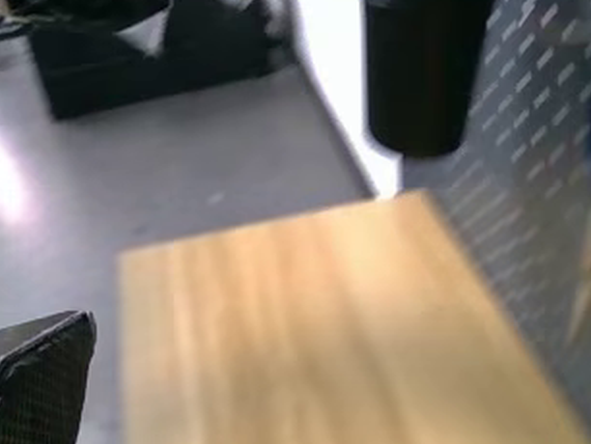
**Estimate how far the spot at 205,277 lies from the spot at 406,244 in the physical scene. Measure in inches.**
6.8

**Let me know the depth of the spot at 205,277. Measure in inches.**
25.5

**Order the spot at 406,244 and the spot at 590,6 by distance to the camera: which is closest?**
spot at 590,6

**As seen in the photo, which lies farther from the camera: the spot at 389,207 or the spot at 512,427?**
spot at 389,207

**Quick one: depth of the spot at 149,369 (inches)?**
22.0

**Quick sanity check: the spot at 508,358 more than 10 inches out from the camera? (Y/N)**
Y.

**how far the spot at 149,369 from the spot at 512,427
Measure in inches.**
10.3

